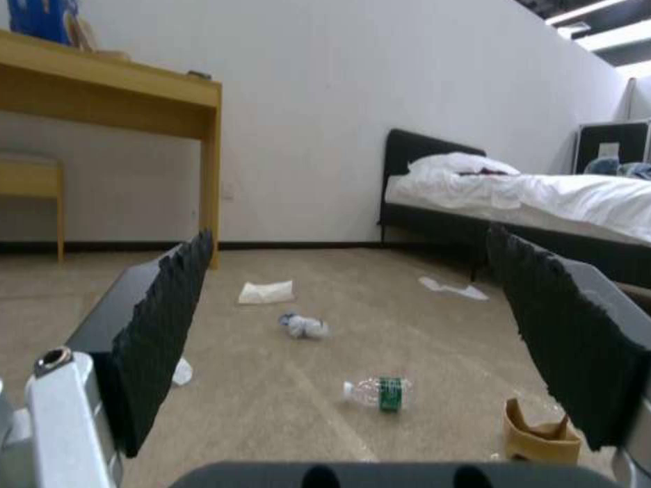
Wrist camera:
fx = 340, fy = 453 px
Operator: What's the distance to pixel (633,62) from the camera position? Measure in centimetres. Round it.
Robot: The camera is 535 centimetres from pixel (633,62).
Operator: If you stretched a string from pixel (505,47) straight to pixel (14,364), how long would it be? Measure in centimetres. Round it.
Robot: It's about 443 centimetres.
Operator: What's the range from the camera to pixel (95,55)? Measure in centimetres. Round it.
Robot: 156 centimetres.
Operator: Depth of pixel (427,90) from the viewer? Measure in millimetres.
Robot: About 3221 millimetres.
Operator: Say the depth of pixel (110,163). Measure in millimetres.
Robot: That's 2021 millimetres.
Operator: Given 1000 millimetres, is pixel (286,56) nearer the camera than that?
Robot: no
